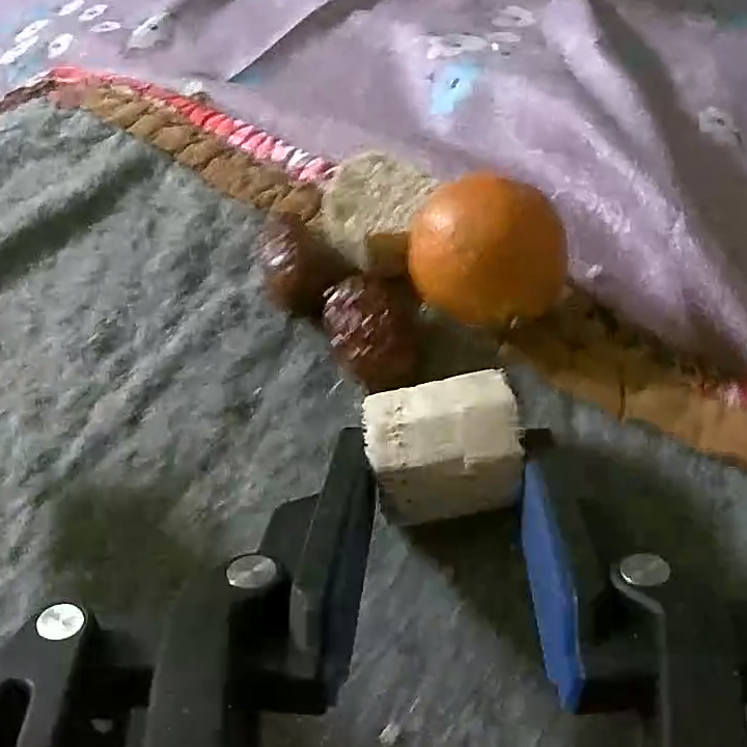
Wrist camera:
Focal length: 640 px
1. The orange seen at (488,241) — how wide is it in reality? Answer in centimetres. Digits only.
3.4
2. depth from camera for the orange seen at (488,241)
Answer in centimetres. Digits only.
12.9
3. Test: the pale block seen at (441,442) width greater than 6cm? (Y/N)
N.
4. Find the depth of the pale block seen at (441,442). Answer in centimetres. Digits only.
11.1
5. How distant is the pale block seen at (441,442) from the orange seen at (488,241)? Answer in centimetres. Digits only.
4.2
